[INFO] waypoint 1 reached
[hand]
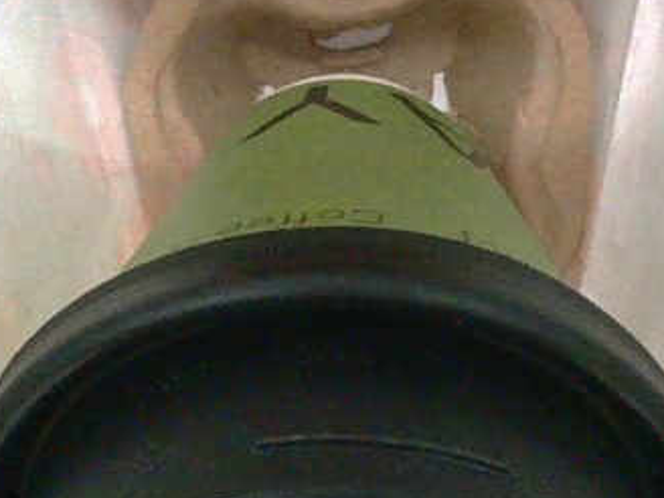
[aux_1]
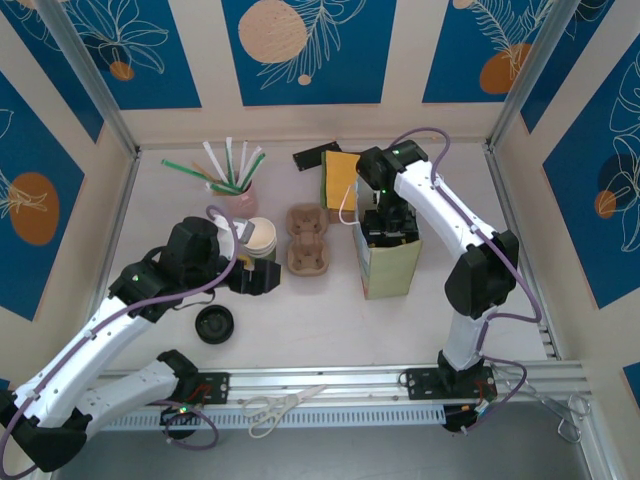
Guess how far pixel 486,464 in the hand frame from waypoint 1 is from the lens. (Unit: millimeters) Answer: 66 mm
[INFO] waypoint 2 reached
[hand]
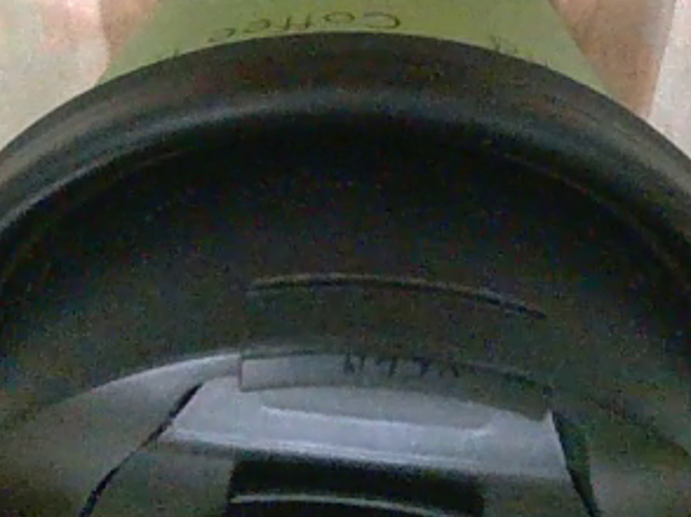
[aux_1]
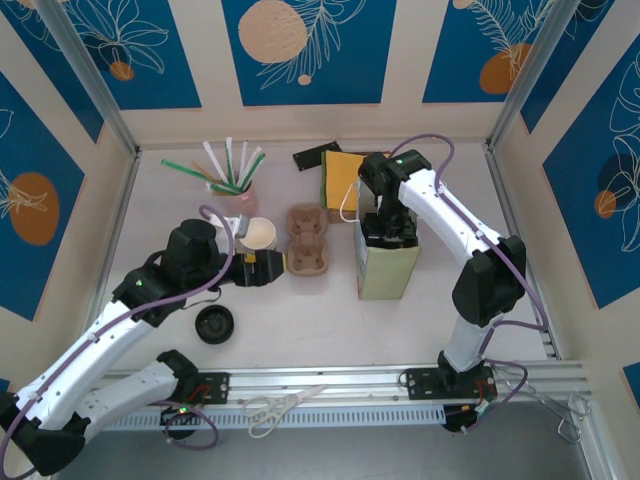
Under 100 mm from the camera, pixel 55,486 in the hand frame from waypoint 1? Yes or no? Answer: yes
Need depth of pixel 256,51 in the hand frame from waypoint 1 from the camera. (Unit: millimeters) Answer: 192 mm
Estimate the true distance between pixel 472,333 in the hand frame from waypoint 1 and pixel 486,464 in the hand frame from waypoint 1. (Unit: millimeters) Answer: 13 mm
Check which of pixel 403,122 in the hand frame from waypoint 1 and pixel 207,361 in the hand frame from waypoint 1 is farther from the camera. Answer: pixel 403,122 in the hand frame from waypoint 1
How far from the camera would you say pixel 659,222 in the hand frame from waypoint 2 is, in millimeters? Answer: 77 mm
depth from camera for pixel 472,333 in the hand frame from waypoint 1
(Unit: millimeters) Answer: 73 mm
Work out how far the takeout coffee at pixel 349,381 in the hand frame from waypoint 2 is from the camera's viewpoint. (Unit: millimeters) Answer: 64 mm
